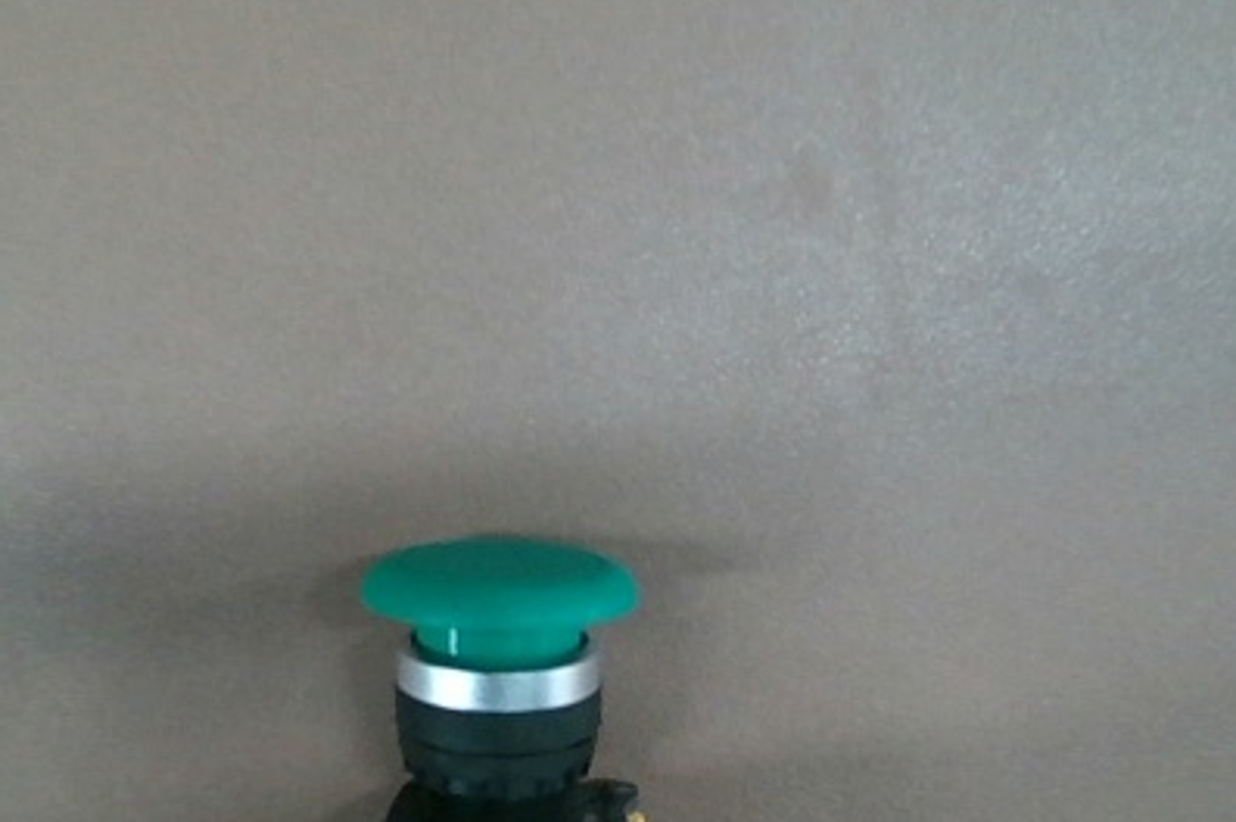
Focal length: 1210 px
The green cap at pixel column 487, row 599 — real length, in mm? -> around 36 millimetres
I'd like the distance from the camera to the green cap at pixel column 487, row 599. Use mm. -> around 161 millimetres
